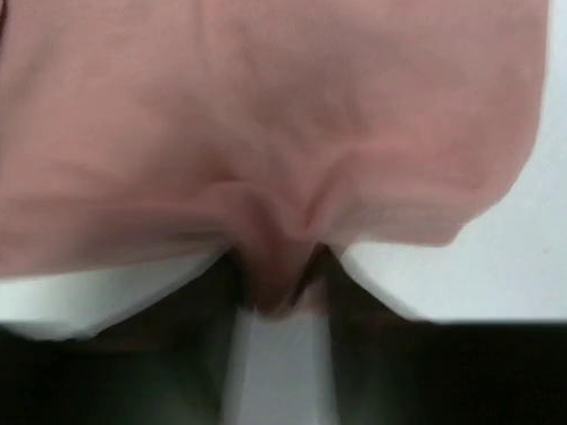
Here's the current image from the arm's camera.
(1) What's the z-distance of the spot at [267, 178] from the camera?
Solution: 15.1 cm
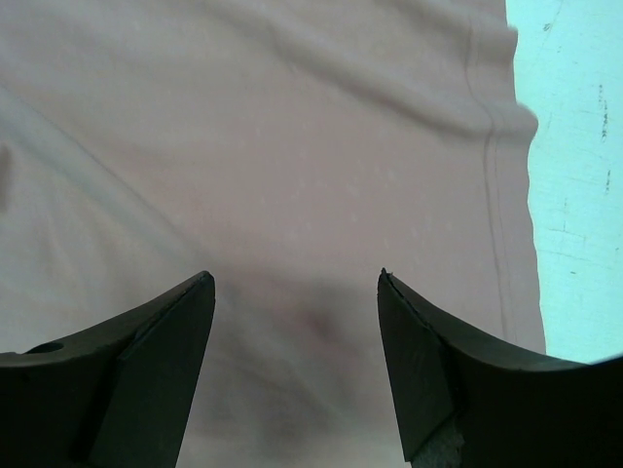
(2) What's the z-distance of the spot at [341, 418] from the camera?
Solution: 20.8 cm
